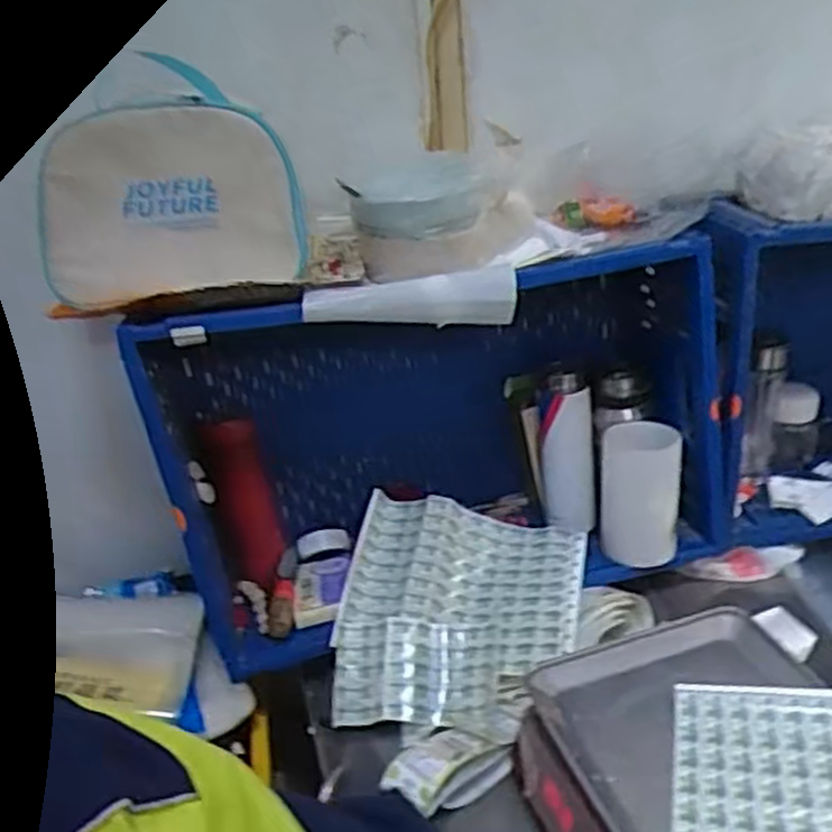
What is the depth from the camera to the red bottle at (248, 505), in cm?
101.9
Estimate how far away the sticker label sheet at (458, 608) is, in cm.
94.9
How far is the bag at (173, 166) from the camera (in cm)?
82.4
